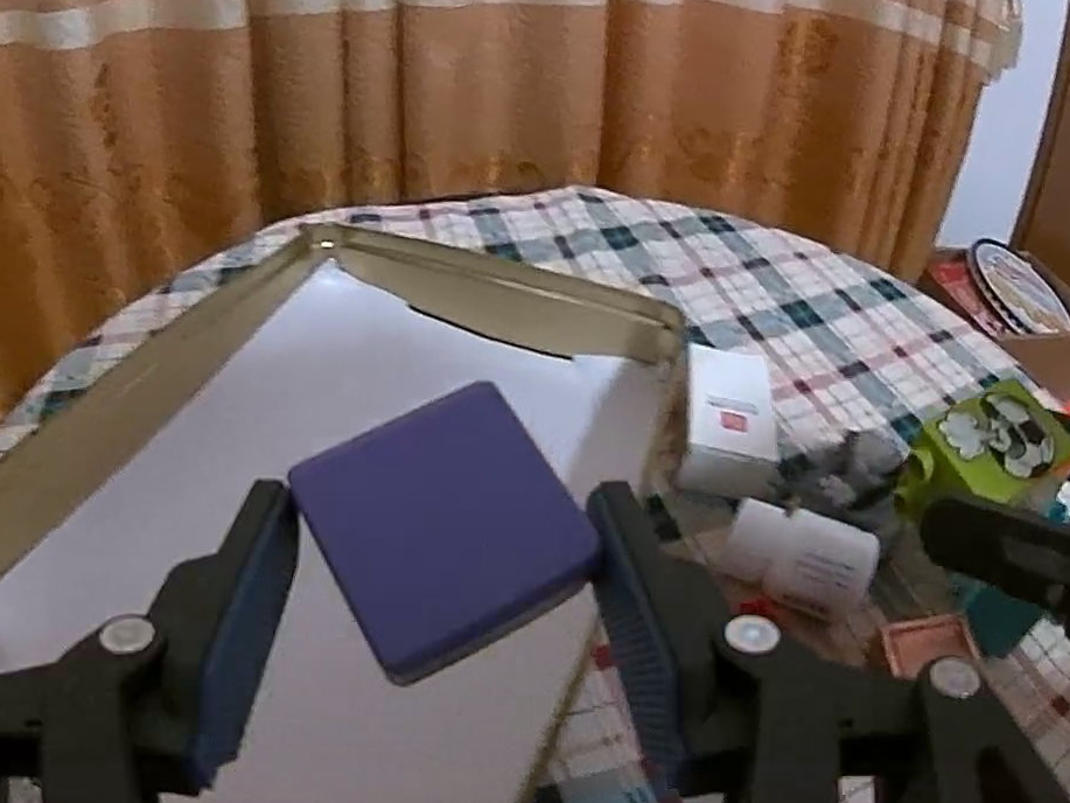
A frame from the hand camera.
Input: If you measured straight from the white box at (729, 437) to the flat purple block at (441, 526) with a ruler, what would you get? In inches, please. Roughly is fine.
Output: 8 inches
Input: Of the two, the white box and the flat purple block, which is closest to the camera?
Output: The flat purple block, it seems.
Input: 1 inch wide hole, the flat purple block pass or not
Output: no
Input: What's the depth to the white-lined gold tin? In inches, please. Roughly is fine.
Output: 12 inches or so.
